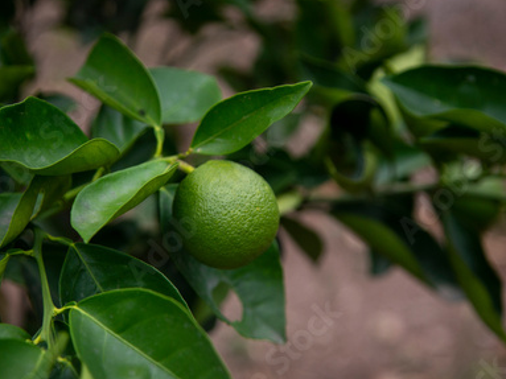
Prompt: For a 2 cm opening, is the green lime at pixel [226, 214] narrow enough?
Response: No

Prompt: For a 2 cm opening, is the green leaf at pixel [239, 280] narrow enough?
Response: No

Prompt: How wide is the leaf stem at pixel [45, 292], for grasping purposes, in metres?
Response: Roughly 0.003 m

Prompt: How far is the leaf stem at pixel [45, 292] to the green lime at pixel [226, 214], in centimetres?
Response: Roughly 8.7 cm

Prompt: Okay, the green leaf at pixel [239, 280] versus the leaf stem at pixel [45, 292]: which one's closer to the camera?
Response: The leaf stem

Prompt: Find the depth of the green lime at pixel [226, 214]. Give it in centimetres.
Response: Roughly 41.2 cm

